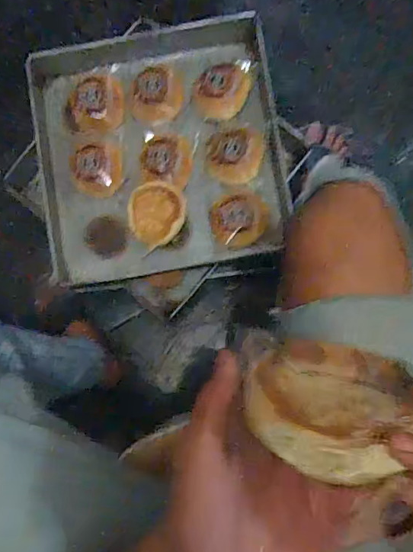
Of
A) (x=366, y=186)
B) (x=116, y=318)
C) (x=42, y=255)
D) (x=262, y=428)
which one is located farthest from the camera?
(x=116, y=318)

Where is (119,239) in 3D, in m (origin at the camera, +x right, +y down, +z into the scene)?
(-0.158, -0.065, 0.805)

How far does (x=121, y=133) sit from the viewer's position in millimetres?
810

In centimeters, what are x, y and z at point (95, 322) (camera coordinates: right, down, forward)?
(-20.4, 8.6, 80.1)

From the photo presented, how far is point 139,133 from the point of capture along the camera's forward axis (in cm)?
81.5

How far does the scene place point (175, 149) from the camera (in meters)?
0.80

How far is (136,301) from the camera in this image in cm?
83.0

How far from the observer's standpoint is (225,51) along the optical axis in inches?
36.18

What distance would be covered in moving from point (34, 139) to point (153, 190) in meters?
0.23

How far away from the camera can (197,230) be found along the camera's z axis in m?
0.82

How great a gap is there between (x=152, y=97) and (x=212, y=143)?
0.14m

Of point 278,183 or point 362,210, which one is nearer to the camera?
point 362,210

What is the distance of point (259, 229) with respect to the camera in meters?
0.80

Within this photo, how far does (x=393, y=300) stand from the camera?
443 mm

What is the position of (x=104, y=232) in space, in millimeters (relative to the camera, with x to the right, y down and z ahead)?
(-184, -78, 798)

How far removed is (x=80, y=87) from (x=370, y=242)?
59.5 centimetres

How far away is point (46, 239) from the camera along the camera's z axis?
2.444ft

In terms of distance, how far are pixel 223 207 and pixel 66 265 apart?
0.950 feet

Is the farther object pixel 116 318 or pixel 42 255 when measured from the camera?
pixel 116 318

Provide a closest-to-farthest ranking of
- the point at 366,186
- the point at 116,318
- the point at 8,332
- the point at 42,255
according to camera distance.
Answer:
the point at 366,186
the point at 8,332
the point at 42,255
the point at 116,318

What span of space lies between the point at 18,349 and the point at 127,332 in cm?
30.6

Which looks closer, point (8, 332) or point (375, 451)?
point (375, 451)

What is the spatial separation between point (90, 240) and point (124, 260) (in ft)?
0.23
